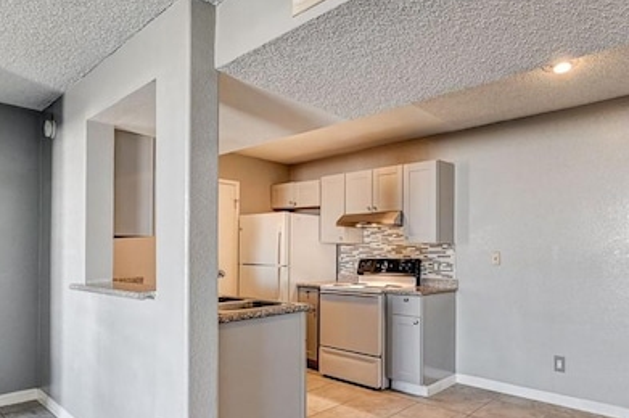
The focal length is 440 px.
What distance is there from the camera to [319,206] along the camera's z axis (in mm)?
5236

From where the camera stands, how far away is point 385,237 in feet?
15.4

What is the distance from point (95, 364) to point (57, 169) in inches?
61.9

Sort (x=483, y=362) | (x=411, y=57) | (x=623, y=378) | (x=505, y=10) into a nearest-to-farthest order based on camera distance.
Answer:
1. (x=505, y=10)
2. (x=411, y=57)
3. (x=623, y=378)
4. (x=483, y=362)

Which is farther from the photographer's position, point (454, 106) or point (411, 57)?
point (454, 106)

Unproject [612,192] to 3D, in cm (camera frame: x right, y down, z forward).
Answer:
(224, -13, 308)

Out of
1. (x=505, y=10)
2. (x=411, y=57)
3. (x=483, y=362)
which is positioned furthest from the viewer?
(x=483, y=362)

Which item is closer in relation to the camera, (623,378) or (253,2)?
(253,2)

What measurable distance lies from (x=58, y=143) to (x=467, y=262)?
3.44m

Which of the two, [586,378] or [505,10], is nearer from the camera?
[505,10]

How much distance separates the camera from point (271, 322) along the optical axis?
96.5 inches

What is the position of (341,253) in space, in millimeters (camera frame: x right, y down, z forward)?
(348, 537, 5148)

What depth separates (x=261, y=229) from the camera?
513 cm

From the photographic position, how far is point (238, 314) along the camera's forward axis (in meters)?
2.31

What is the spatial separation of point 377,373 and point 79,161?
2775 mm

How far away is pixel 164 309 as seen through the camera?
7.10 ft

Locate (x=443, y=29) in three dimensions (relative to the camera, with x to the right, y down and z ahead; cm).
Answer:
(51, -69, 174)

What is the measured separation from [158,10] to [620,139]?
10.2ft

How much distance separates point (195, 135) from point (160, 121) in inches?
12.6

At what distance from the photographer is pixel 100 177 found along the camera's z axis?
316 cm

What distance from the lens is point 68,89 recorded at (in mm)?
3433

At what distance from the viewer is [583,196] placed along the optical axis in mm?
3234

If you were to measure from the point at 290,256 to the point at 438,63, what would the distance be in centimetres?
325
